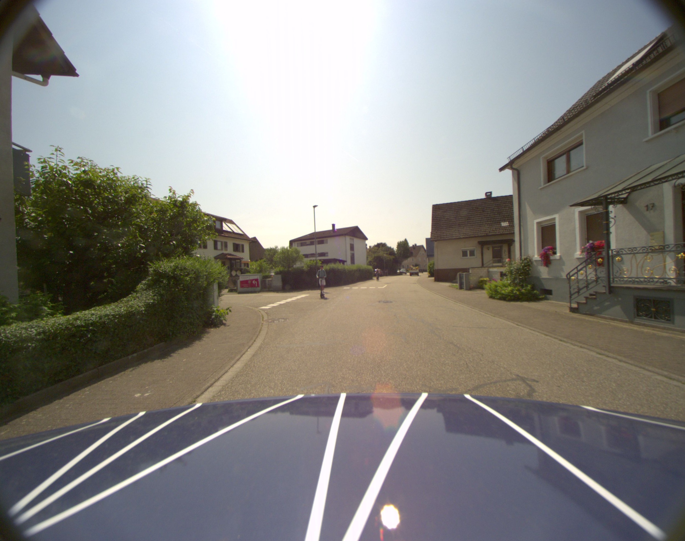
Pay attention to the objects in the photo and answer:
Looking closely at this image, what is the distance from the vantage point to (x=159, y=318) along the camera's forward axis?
15.5 feet

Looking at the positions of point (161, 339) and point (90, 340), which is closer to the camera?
point (90, 340)

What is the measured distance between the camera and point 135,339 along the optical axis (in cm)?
420

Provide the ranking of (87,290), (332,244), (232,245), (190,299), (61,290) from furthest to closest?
(332,244)
(232,245)
(87,290)
(61,290)
(190,299)

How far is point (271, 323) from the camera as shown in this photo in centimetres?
786

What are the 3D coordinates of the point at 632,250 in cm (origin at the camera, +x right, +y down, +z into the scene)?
(757, -59, 630)

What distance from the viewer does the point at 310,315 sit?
9315 millimetres

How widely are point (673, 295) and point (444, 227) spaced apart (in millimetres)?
22443

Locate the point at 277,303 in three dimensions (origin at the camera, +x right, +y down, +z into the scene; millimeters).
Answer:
(-3611, 1650, 13017)

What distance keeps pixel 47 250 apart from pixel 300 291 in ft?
50.8

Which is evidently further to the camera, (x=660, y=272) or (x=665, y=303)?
(x=660, y=272)

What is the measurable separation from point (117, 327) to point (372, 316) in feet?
22.1

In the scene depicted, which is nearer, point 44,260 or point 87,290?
point 44,260

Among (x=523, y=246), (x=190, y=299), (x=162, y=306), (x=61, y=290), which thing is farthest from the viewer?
(x=523, y=246)

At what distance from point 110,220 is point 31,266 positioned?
9.00 ft

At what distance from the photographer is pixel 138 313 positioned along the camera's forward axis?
432 centimetres

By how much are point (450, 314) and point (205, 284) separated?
782cm

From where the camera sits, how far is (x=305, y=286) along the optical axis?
2209cm

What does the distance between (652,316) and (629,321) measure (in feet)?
1.61

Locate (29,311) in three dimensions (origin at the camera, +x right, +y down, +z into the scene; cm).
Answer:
(-523, 64, 400)

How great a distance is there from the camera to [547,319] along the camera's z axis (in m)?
7.01

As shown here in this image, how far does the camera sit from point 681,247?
5.46 meters

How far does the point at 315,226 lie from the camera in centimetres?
2239
